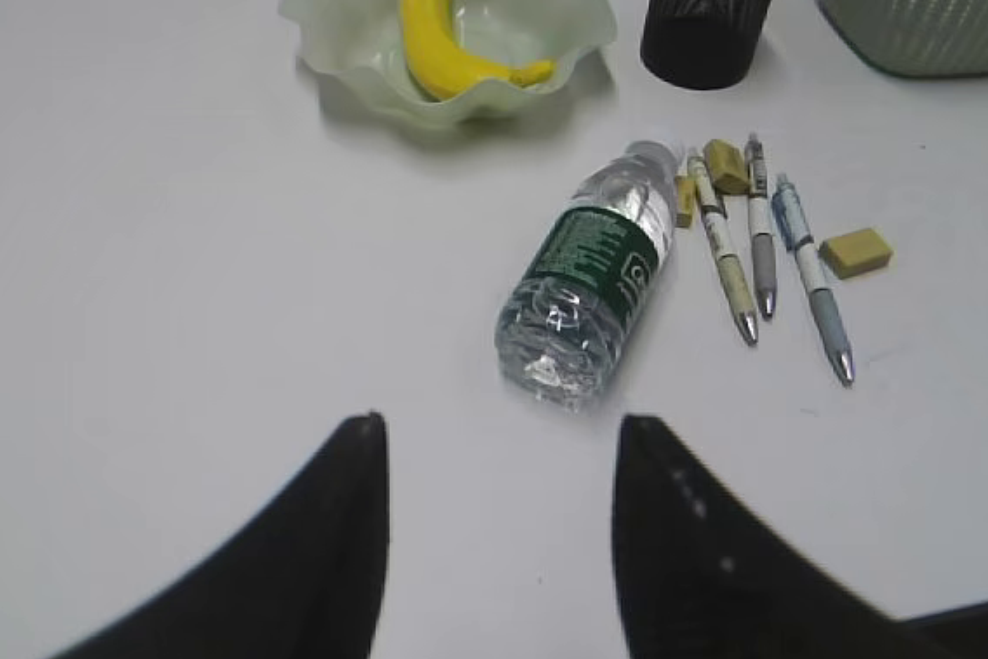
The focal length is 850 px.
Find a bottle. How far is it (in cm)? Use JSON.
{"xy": [567, 320], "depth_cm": 37.9}
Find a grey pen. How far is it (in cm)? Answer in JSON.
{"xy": [787, 204], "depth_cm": 49.8}
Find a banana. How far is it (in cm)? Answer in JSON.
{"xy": [442, 68], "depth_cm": 53.7}
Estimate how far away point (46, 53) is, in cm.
58.5
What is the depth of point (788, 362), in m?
0.43
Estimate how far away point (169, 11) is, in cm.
62.5
